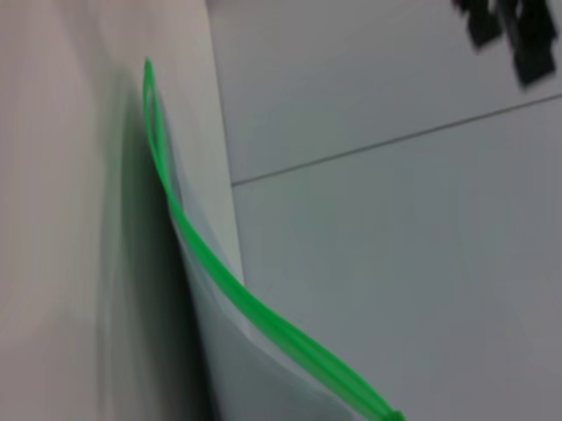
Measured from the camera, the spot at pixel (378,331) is 47.3 centimeters away.
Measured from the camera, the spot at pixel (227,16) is 64.2 centimeters away.
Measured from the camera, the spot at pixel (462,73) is 51.8 centimeters away.
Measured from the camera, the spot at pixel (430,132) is 51.0 centimeters away.
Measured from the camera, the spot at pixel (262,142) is 57.4 centimeters away.
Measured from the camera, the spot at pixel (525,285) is 44.4 centimeters away.
